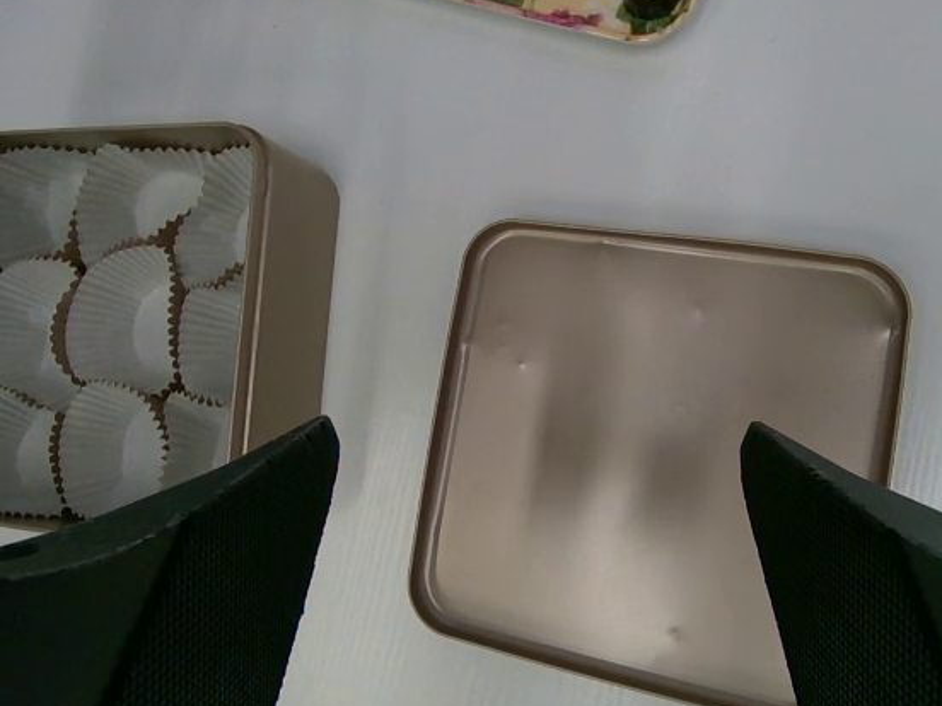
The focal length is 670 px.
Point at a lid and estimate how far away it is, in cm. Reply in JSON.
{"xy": [666, 445], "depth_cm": 28.0}
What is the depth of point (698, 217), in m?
0.286
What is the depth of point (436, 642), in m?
0.298
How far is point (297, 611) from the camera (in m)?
0.129
